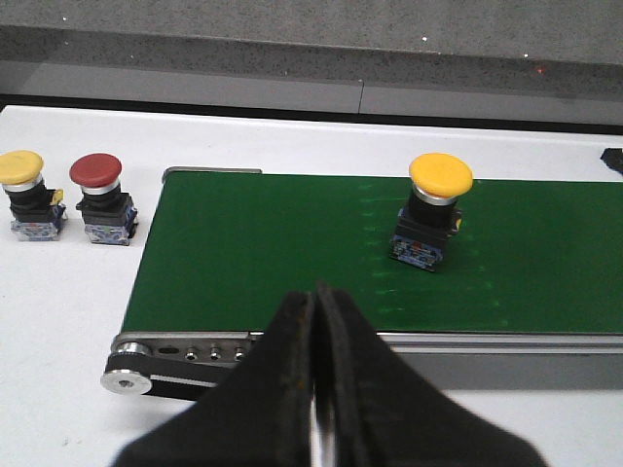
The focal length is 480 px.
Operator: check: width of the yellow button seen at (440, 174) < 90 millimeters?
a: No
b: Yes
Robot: b
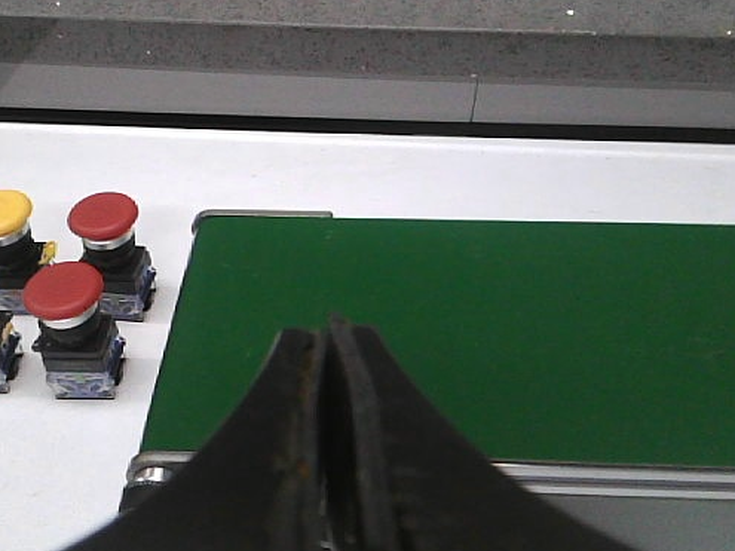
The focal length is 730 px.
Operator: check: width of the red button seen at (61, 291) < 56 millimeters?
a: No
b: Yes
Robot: b
